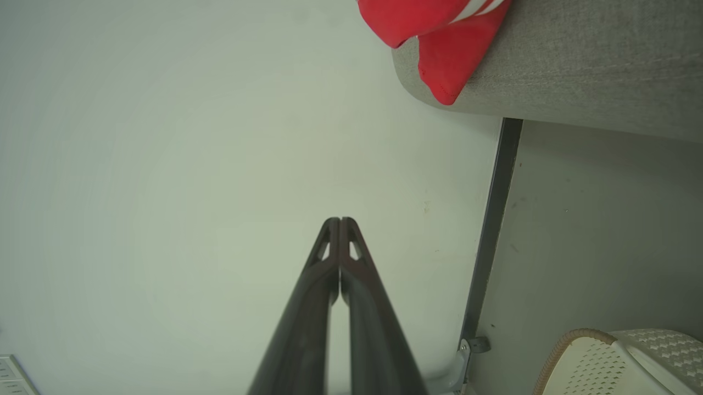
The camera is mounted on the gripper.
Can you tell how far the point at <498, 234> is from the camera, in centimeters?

It's roughly 69.5 cm from the lens.

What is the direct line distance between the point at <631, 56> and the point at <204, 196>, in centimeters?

That's roughly 61.0 cm.

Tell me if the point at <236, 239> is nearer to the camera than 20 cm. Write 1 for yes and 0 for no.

0

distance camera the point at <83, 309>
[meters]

The camera is 0.599 m from the point at <83, 309>.

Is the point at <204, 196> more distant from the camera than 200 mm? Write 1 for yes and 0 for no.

1

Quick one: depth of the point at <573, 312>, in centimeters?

Around 50.6 cm.

